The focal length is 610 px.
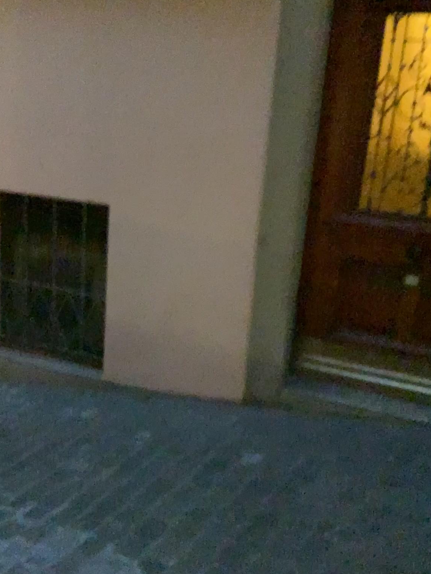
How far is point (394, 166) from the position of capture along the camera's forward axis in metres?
2.83

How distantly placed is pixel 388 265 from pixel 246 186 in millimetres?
770

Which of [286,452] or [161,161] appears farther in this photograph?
[161,161]

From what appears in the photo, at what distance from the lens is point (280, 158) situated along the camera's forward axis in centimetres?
272

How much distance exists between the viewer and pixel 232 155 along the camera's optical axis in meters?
2.82

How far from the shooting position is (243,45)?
8.80 ft

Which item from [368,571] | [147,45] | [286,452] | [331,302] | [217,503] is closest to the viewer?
[368,571]

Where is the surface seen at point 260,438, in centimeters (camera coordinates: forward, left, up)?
(266, -19, -65)

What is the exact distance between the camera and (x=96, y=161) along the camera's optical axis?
3050mm

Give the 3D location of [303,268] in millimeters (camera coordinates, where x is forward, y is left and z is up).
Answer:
(2986, -427, 90)

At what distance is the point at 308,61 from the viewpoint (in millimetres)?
2637

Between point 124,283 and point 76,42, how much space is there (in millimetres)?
1225

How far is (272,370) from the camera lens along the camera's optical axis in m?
3.00

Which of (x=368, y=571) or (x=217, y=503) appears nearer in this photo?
(x=368, y=571)

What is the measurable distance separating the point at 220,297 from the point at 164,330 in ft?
1.22

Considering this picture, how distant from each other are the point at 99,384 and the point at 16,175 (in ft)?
4.00

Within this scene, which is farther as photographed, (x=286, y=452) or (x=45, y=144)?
(x=45, y=144)

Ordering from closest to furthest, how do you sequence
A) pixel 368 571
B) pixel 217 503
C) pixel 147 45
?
pixel 368 571, pixel 217 503, pixel 147 45

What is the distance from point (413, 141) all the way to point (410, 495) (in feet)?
4.99

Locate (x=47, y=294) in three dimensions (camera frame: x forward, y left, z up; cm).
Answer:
(354, 98, -4)

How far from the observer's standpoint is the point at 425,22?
104 inches

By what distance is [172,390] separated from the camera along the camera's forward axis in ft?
10.5

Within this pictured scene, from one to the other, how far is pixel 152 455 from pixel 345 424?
34.1 inches
